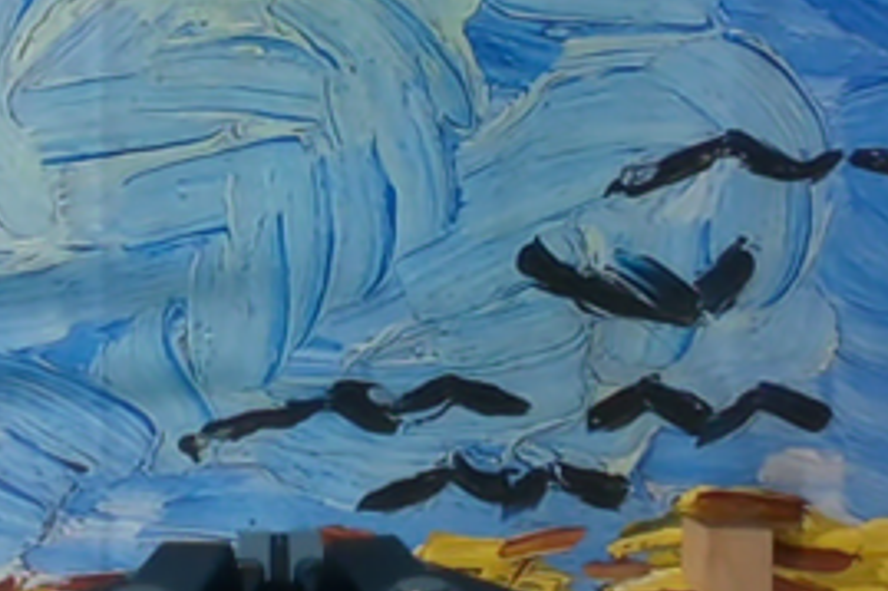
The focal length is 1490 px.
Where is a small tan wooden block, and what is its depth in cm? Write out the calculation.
Location: (727, 553)
Endpoints: (680, 559), (769, 565)
Apparent span = √((769 - 680)² + (565 - 559)²) = 89 px
Physical span ≈ 2.4 cm
Depth = focal length · physical span / apparent span = 1490 · 2.4 / 89 = 40.2 cm
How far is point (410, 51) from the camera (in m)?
0.43
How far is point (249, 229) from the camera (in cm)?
42.6
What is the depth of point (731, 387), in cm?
44.3
